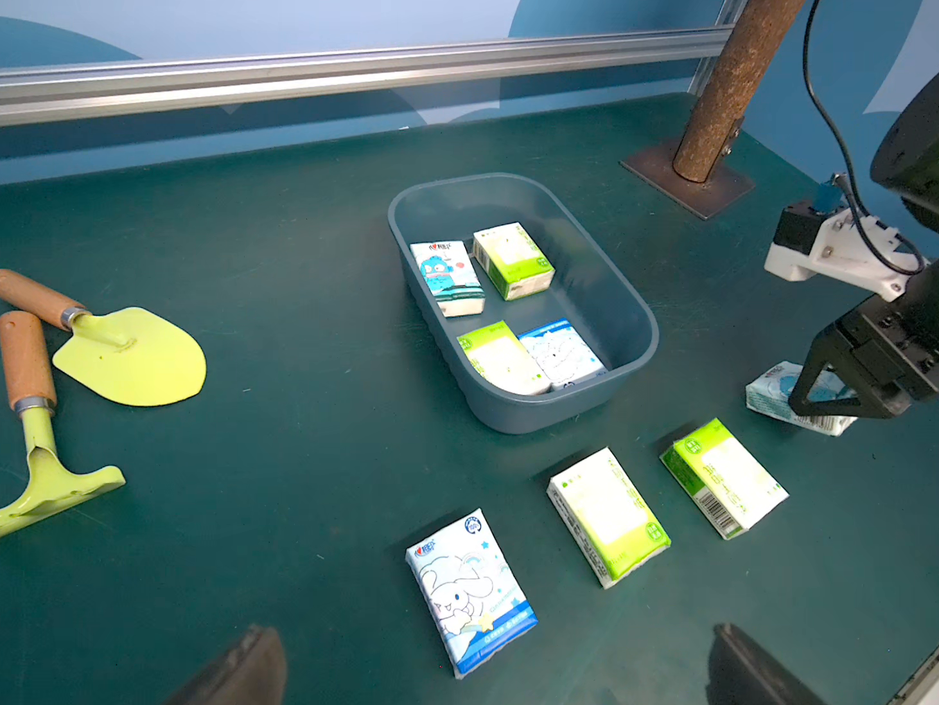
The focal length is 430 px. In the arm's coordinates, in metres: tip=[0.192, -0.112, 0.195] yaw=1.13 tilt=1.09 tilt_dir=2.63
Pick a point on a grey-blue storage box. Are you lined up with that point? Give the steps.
Grey-blue storage box: pixel (446, 209)
Spot straight below the gripper: (456, 680)
Gap right in the image ≈ -0.030 m
Gap up in the image ≈ 0.353 m
Image right, in the arm's axes = (cos(yaw), sin(yaw)) = (cos(1.13), sin(1.13)) = (0.427, 0.904)
Image up, in the arm's axes = (-sin(yaw), cos(yaw)) = (-0.904, 0.427)
Move = gap right × image right + gap up × image up = -0.030 × (0.427, 0.904) + 0.353 × (-0.904, 0.427) = (-0.332, 0.124) m
Goal = tip + move = (0.192, -0.112) + (-0.332, 0.124) = (-0.140, 0.012) m
Distance to move = √((-0.332)² + 0.124²) = 0.354 m
Lined up (within 0.02 m)? 0.354 ≥ 0.02, so no
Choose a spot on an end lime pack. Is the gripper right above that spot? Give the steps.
End lime pack: pixel (720, 474)
Spot straight below the gripper: (456, 680)
Gap right in the image ≈ 0.182 m
Gap up in the image ≈ 0.116 m
Image right, in the arm's axes = (cos(yaw), sin(yaw)) = (cos(1.13), sin(1.13)) = (0.427, 0.904)
Image up, in the arm's axes = (-sin(yaw), cos(yaw)) = (-0.904, 0.427)
Move = gap right × image right + gap up × image up = 0.182 × (0.427, 0.904) + 0.116 × (-0.904, 0.427) = (-0.027, 0.214) m
Goal = tip + move = (0.192, -0.112) + (-0.027, 0.214) = (0.165, 0.102) m
Distance to move = √((-0.027)² + 0.214²) = 0.216 m
Lined up (within 0.02 m)? 0.216 ≥ 0.02, so no
